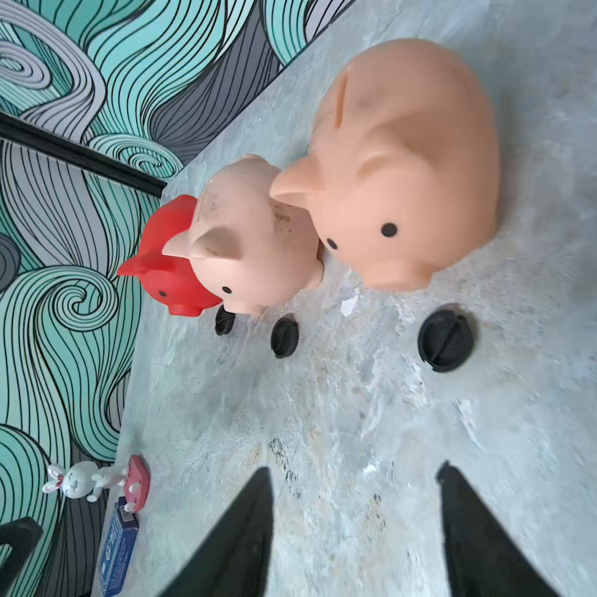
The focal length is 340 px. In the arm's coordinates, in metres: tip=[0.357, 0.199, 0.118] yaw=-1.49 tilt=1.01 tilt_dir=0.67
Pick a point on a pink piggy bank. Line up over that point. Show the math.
Pink piggy bank: at (395, 183)
Where the gripper would land: (500, 454)
Offset right in the picture ~ 0.004 m
Offset up in the picture ~ 0.104 m
Picture right, in the arm's axes = (cos(yaw), sin(yaw)) = (cos(-1.49), sin(-1.49)) = (0.081, -0.997)
Picture up, in the arm's axes = (-sin(yaw), cos(yaw)) = (0.997, 0.081)
Move = offset right * picture right + offset up * picture up = 0.004 * (0.081, -0.997) + 0.104 * (0.997, 0.081) = (0.104, 0.004) m
New position = tip + move = (0.357, 0.199) + (0.104, 0.004) = (0.461, 0.203) m
Length of the move = sqrt(0.104**2 + 0.004**2) = 0.104 m
Lined up to begin with (within 0.02 m)? 0.104 >= 0.02, so no
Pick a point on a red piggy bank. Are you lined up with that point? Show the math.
Red piggy bank: at (166, 274)
Where the gripper would land: (500, 454)
Offset right in the picture ~ -0.266 m
Offset up in the picture ~ 0.136 m
Picture right, in the arm's axes = (cos(yaw), sin(yaw)) = (cos(-1.49), sin(-1.49)) = (0.081, -0.997)
Picture up, in the arm's axes = (-sin(yaw), cos(yaw)) = (0.997, 0.081)
Move = offset right * picture right + offset up * picture up = -0.266 * (0.081, -0.997) + 0.136 * (0.997, 0.081) = (0.114, 0.276) m
New position = tip + move = (0.357, 0.199) + (0.114, 0.276) = (0.471, 0.475) m
Length of the move = sqrt(0.114**2 + 0.276**2) = 0.299 m
Lined up (within 0.02 m)? 0.299 >= 0.02, so no
